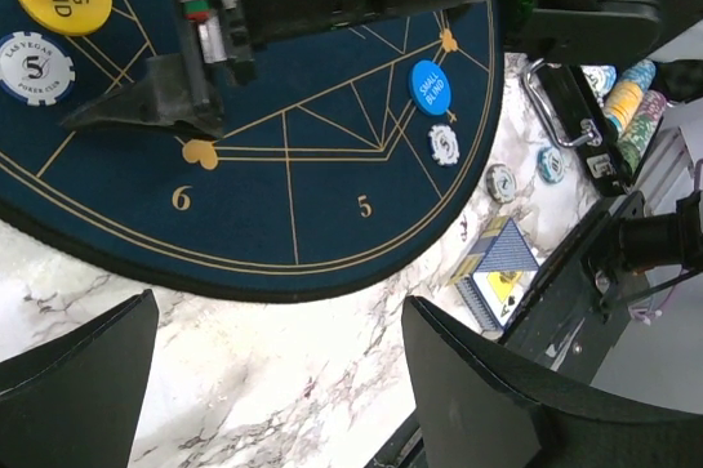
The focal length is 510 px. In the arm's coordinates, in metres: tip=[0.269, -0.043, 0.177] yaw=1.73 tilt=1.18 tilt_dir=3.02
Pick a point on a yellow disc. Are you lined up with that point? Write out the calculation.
Yellow disc: at (74, 7)
Where the gripper would land if lowered straight down: (128, 331)
Error right in the image ≈ -0.049 m
Error up in the image ≈ 0.177 m
Image right, in the arm's axes = (cos(yaw), sin(yaw)) = (cos(1.73), sin(1.73)) = (-0.159, 0.987)
Image up, in the arm's axes = (-sin(yaw), cos(yaw)) = (-0.987, -0.159)
Move = error right * image right + error up * image up = -0.049 * (-0.159, 0.987) + 0.177 * (-0.987, -0.159) = (-0.167, -0.077) m
Goal = tip + move = (0.269, -0.043) + (-0.167, -0.077) = (0.102, -0.120) m
Length of the move = sqrt((-0.167)^2 + (-0.077)^2) = 0.184 m
Lined up (within 0.02 m)? 0.184 >= 0.02, so no
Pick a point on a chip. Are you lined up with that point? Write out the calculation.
Chip: at (34, 71)
Where the gripper would land if lowered straight down: (128, 331)
Error right in the image ≈ -0.064 m
Error up in the image ≈ 0.134 m
Image right, in the arm's axes = (cos(yaw), sin(yaw)) = (cos(1.73), sin(1.73)) = (-0.159, 0.987)
Image up, in the arm's axes = (-sin(yaw), cos(yaw)) = (-0.987, -0.159)
Move = error right * image right + error up * image up = -0.064 * (-0.159, 0.987) + 0.134 * (-0.987, -0.159) = (-0.122, -0.084) m
Goal = tip + move = (0.269, -0.043) + (-0.122, -0.084) = (0.147, -0.127) m
Length of the move = sqrt((-0.122)^2 + (-0.084)^2) = 0.148 m
Lined up (within 0.02 m)? 0.148 >= 0.02, so no
